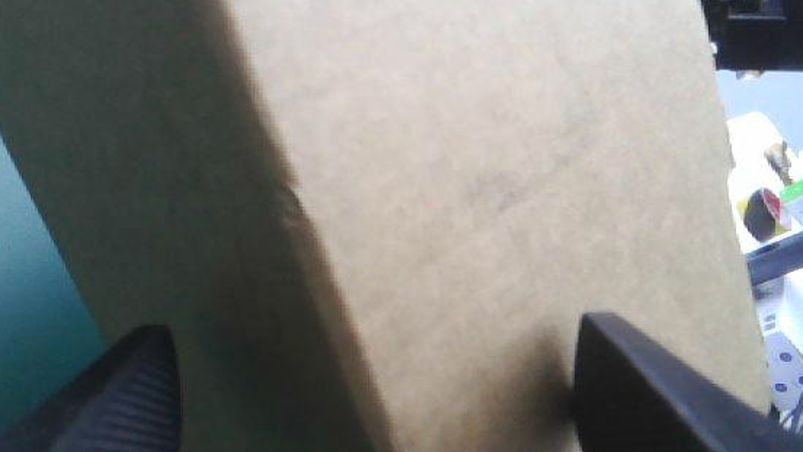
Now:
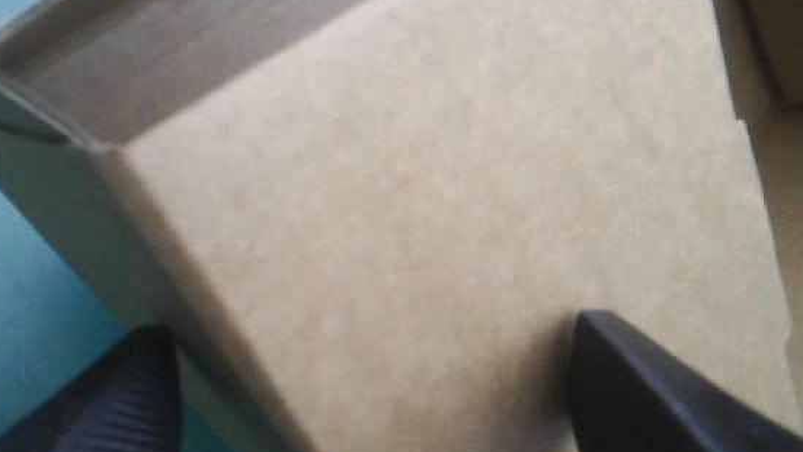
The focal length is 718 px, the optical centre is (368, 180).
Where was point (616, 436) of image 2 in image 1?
on the gripper
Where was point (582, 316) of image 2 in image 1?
on the gripper
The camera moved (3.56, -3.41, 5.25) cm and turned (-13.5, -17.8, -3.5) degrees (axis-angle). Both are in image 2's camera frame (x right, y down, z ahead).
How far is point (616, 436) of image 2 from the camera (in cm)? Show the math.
Match in image 1: it moves with the camera, so can't triangulate
Depth by eye ≈ 10.2 cm
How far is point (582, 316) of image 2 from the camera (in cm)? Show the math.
Match in image 1: it moves with the camera, so can't triangulate
Depth by eye ≈ 11.4 cm
